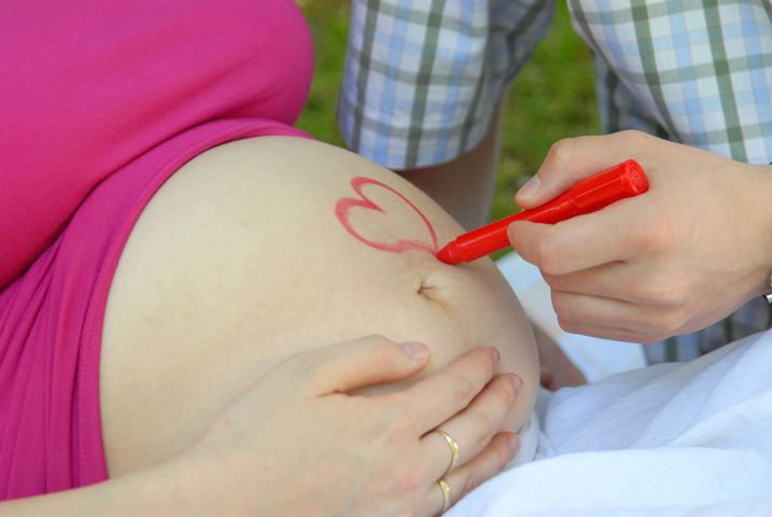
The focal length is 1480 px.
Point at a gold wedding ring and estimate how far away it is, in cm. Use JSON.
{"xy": [452, 449], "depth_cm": 76.4}
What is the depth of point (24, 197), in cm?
83.2
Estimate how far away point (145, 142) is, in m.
0.88
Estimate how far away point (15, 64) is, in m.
0.84
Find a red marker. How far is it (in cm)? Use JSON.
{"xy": [551, 211], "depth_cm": 80.5}
